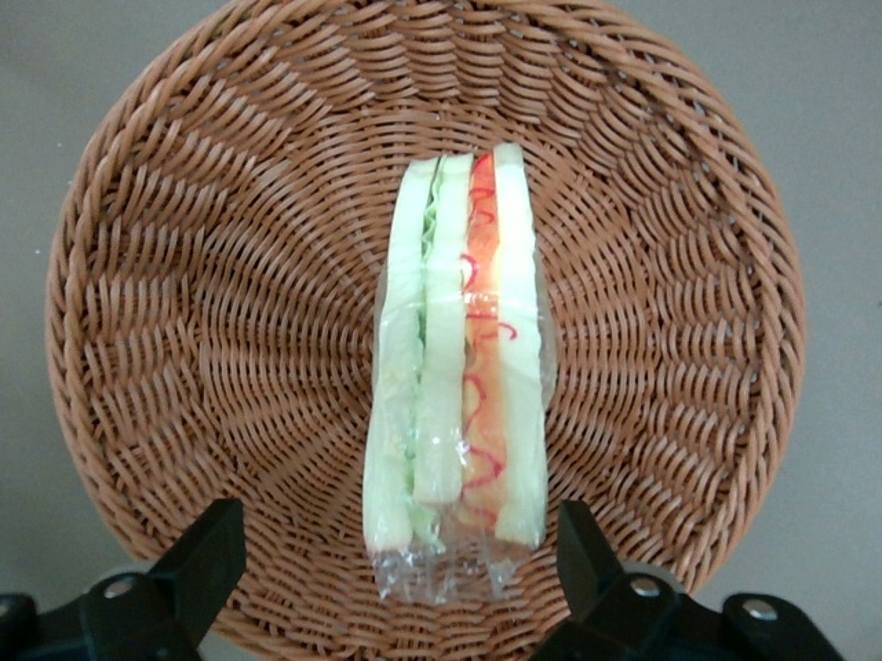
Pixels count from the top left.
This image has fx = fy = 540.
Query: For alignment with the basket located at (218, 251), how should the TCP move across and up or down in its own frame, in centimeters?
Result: left: 9.2 centimetres, up: 7.7 centimetres
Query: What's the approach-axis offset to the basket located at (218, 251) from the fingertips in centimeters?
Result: roughly 9.7 centimetres
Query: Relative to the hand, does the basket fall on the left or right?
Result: left
